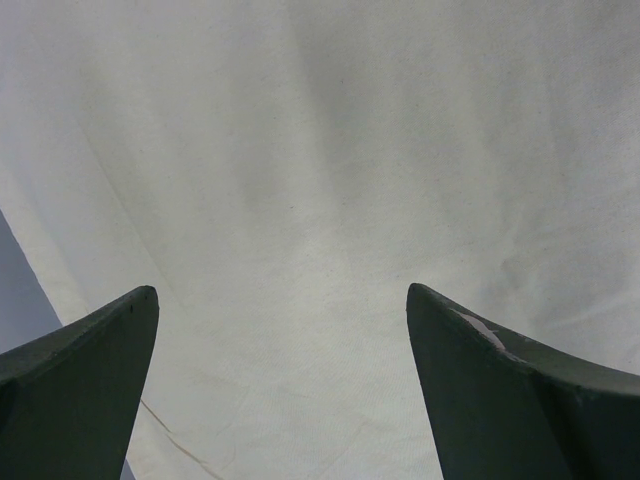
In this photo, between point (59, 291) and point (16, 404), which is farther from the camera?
point (59, 291)

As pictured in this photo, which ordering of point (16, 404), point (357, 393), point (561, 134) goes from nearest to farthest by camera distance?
1. point (16, 404)
2. point (561, 134)
3. point (357, 393)

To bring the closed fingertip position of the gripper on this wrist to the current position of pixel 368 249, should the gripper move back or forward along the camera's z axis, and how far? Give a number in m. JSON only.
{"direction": "forward", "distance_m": 0.074}

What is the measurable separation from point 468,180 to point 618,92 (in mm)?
63

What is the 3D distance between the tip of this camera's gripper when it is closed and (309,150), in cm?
8.7

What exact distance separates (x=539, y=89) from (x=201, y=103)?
15.1 centimetres

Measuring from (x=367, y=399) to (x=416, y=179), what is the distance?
0.136 m

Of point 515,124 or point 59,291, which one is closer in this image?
point 515,124

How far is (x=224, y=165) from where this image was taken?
22.1cm

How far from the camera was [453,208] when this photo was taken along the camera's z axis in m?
0.207

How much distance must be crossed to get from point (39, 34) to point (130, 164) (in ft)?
0.263

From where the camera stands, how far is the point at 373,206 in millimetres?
214

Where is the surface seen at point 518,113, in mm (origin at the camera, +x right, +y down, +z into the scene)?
(82, -53, 186)

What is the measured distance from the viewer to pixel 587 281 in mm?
208

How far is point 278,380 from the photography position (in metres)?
0.268

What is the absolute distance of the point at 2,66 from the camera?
22.5 centimetres

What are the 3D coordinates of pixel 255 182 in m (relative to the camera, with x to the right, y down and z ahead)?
(-0.034, -0.030, 0.221)

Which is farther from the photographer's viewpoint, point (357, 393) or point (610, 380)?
point (357, 393)

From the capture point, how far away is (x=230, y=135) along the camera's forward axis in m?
0.214

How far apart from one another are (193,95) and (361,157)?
0.089m

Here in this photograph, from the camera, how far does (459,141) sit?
0.639ft

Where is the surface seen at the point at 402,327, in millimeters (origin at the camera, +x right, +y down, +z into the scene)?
(44, 47, 236)

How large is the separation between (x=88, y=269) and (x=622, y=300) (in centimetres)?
29.3

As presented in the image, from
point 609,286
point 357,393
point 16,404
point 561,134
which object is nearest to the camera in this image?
point 16,404

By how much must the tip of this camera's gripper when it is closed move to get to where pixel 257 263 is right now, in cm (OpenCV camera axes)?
(-2.1, -0.6, 9.1)

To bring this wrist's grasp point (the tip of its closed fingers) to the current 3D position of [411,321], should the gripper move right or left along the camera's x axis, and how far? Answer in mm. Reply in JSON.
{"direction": "right", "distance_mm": 44}

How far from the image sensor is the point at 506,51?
178 millimetres
